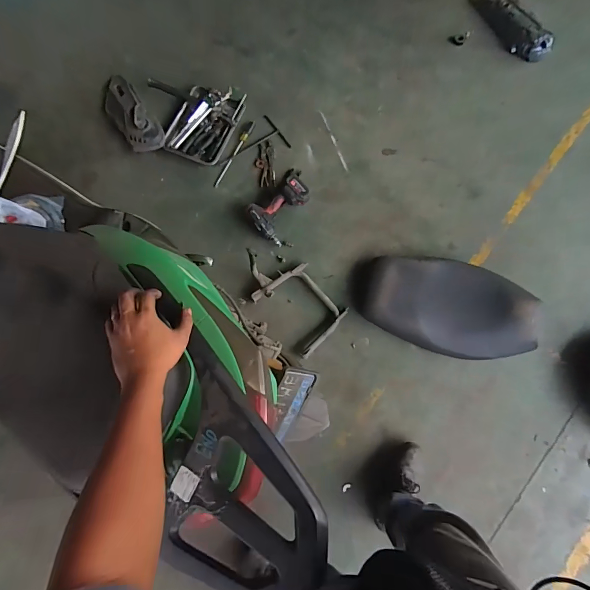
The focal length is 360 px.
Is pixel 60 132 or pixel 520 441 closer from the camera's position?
pixel 520 441

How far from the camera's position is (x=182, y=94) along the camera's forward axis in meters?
1.564

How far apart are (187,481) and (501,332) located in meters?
1.158

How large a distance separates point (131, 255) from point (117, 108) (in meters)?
1.161

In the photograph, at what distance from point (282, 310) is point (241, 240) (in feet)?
1.104

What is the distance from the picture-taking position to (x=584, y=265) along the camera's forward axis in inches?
53.98

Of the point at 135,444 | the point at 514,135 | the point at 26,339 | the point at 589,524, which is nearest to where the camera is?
the point at 135,444

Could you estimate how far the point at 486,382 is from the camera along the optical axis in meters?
1.289

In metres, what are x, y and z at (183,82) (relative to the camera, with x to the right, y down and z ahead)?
(-0.481, -0.915, 1.564)

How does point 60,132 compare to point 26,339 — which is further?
point 60,132

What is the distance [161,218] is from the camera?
1.408m

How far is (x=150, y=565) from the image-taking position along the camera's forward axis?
345mm

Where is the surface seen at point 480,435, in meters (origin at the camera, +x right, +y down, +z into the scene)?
(0.648, 0.491, 1.265)

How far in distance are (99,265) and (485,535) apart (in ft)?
4.438

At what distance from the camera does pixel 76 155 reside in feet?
5.001

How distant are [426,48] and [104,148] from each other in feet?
4.987

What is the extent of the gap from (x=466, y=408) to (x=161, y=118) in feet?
5.394

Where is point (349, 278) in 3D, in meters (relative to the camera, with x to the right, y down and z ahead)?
(0.209, -0.062, 1.393)

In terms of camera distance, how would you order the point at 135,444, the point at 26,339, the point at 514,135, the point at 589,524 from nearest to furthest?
the point at 135,444
the point at 26,339
the point at 589,524
the point at 514,135

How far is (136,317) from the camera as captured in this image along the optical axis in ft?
1.623

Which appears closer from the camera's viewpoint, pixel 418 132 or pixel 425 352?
pixel 425 352

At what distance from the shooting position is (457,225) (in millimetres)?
1451

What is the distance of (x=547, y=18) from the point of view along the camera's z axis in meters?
1.594
